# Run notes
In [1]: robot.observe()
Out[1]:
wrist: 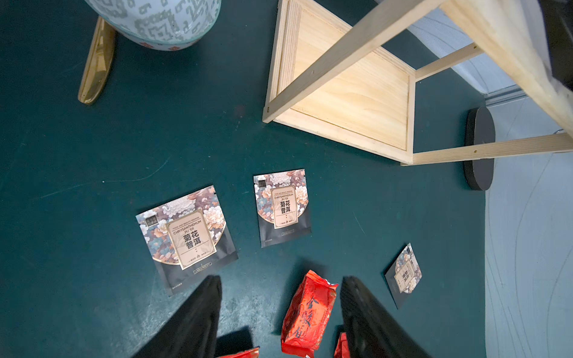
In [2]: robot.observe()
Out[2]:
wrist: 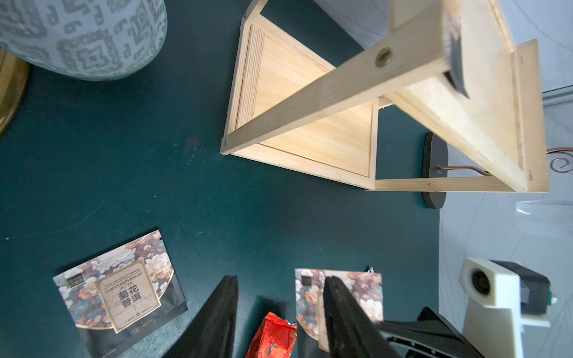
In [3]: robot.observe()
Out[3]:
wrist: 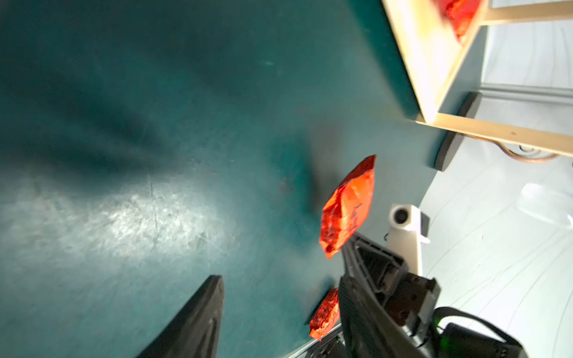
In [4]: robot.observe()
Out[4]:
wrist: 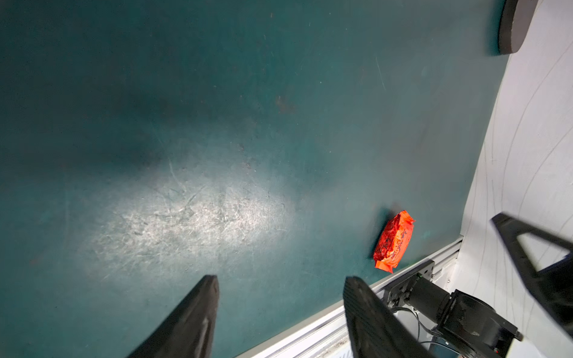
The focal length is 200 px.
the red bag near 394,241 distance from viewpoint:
320 mm
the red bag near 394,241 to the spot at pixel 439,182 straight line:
197 mm
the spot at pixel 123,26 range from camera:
113 mm
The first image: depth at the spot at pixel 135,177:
203 mm
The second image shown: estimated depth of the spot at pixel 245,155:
242 mm
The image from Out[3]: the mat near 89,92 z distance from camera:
81 mm
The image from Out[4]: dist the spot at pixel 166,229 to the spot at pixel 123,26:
126 mm
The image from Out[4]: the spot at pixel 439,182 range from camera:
424 mm
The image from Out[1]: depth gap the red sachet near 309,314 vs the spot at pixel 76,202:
82 mm
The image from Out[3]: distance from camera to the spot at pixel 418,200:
580 mm
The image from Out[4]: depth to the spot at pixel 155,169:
141 mm
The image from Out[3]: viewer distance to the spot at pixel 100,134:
88 mm
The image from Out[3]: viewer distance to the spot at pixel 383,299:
218 mm
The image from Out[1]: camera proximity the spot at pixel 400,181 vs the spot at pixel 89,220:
the spot at pixel 89,220
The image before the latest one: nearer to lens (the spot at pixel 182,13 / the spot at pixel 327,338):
the spot at pixel 182,13
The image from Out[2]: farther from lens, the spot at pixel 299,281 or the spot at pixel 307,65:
the spot at pixel 307,65
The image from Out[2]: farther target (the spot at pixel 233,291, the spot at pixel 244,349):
the spot at pixel 244,349
